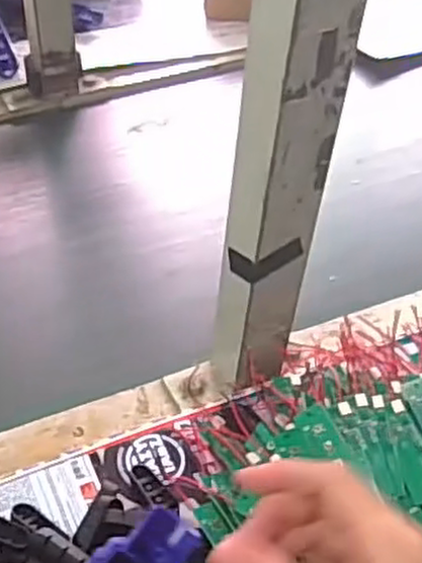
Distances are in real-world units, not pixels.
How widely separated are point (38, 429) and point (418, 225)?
445mm

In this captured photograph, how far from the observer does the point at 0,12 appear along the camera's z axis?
95.8cm

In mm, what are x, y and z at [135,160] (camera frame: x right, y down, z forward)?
(-84, -129, 817)

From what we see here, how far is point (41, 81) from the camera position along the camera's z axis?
0.832 metres

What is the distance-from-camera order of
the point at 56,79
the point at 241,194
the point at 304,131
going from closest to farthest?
the point at 304,131 < the point at 241,194 < the point at 56,79

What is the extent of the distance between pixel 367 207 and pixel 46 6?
387mm

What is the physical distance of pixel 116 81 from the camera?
89.9cm

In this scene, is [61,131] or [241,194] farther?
[61,131]

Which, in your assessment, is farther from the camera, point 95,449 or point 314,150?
point 95,449

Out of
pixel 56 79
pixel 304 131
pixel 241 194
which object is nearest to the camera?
pixel 304 131

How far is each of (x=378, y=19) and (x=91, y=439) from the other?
736mm

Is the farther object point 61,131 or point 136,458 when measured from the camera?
point 61,131

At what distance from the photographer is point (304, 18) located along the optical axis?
14.34 inches

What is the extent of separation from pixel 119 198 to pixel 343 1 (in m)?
0.457

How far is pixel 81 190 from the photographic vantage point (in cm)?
79.3

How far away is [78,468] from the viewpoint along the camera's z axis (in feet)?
1.595

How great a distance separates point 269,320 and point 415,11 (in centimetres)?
67.4

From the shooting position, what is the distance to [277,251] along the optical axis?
0.462 meters

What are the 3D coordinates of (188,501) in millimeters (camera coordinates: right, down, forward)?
(-14, 142, 464)

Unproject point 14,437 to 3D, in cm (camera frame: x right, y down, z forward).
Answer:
(-14.4, 11.4, 51.8)

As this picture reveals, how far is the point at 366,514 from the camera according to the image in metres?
0.304

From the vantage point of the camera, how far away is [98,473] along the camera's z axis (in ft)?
1.589

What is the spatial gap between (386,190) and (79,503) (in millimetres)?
464
